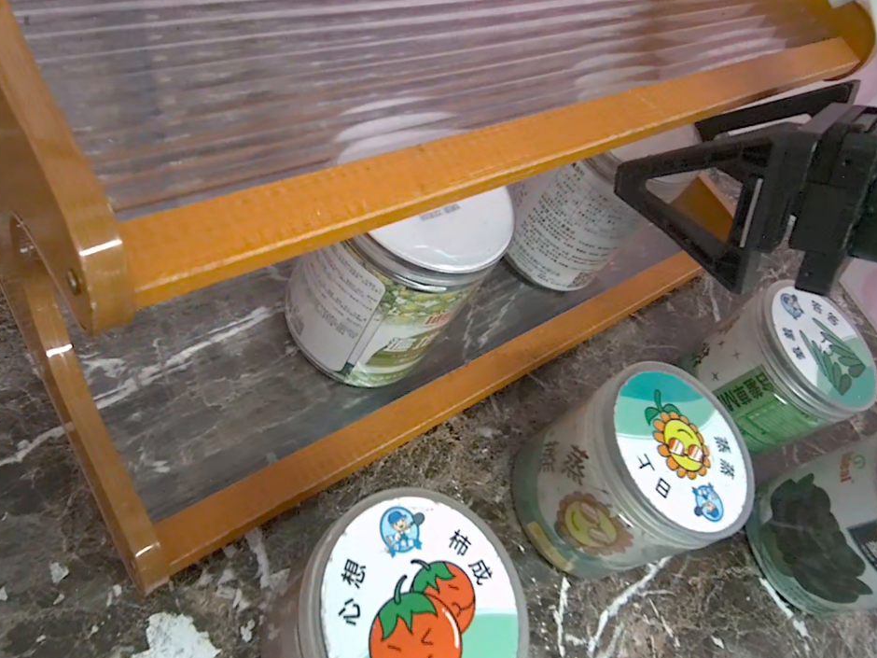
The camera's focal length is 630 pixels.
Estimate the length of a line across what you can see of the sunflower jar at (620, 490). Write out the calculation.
Physical size ≈ 11.4 cm
Edges: (535, 547), (728, 419)
Apparent size = √((728 - 535)² + (547 - 419)²) = 232 px
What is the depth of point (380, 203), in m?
0.195
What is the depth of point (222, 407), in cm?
31.7
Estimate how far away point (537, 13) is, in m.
0.293
